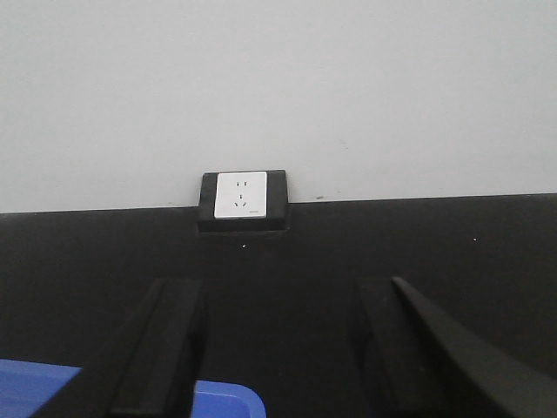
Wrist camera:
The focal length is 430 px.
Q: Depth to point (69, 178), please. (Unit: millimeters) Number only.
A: 780
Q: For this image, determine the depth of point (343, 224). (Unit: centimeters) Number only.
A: 69.8
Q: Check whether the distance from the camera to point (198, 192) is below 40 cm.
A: No
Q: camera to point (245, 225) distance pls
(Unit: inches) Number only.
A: 27.4
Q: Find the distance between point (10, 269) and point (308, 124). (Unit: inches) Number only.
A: 20.4
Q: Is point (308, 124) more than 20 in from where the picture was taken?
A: Yes
